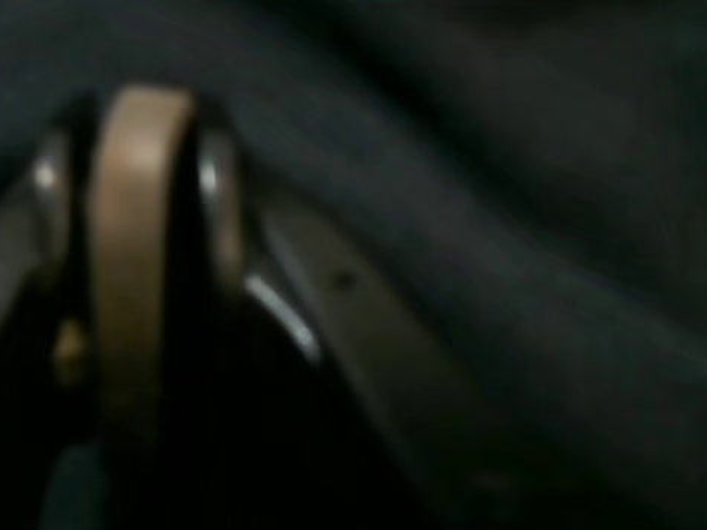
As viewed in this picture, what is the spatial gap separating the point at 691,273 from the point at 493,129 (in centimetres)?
3.5

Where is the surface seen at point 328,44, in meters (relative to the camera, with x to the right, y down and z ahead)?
(-0.004, -0.036, 0.136)

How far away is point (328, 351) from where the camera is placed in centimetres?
7.1

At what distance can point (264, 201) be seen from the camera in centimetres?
8.9

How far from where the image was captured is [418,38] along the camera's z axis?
0.133 meters

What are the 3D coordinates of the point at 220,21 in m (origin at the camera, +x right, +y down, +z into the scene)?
(-0.022, -0.041, 0.135)

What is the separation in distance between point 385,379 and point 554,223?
7.2 centimetres

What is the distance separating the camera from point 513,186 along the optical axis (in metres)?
0.133

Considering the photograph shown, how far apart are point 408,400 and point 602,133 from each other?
0.084 metres

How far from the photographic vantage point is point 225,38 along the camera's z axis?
0.442 feet

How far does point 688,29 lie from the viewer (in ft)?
0.475

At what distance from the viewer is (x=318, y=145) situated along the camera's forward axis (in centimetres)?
13.0

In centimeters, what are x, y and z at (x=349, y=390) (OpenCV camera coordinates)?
(-0.1, 1.0, 6.8)

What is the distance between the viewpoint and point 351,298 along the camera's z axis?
77mm

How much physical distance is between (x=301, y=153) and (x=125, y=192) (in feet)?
0.142

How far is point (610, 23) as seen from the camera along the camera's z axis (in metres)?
0.142
